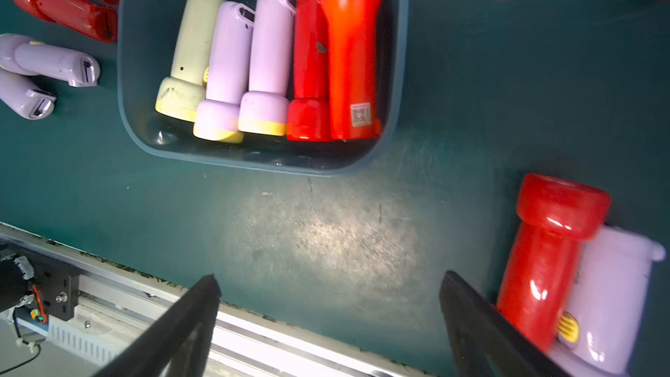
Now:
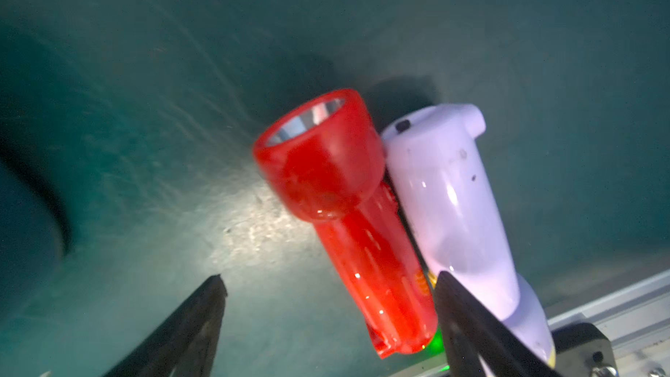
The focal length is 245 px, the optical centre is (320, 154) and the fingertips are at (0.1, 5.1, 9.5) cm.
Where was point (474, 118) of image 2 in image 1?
[660, 251]
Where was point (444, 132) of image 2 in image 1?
[639, 244]
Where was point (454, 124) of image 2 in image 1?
[643, 243]
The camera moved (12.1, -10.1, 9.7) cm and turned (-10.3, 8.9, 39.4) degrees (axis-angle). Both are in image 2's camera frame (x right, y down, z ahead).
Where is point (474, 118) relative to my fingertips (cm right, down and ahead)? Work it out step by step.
Match in image 1: (660, 251)
Lens distortion: small, but non-square pixels can throw off triangulation
Depth ≈ 9.2 cm
Right of the camera = (x − centre x) × depth / focal length = (474 − 320) × 9.2 / 245 = 5.8 cm
Down from the camera = (y − centre y) × depth / focal length = (118 − 154) × 9.2 / 245 = -1.4 cm
From the fingertips = (right, down, depth) − fingertips = (5.8, -1.4, 9.2) − (0.1, 5.1, 9.5) = (5.7, -6.5, -0.3) cm
Between the fingers? no
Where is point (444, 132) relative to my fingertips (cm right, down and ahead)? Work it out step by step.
Match in image 1: (639, 244)
Lens distortion: small, but non-square pixels can throw off triangulation
Depth ≈ 8.9 cm
Right of the camera = (x − centre x) × depth / focal length = (444 − 320) × 8.9 / 245 = 4.5 cm
Down from the camera = (y − centre y) × depth / focal length = (132 − 154) × 8.9 / 245 = -0.8 cm
From the fingertips = (right, down, depth) − fingertips = (4.5, -0.8, 8.9) − (0.1, 5.1, 9.5) = (4.4, -5.9, -0.6) cm
Between the fingers? no
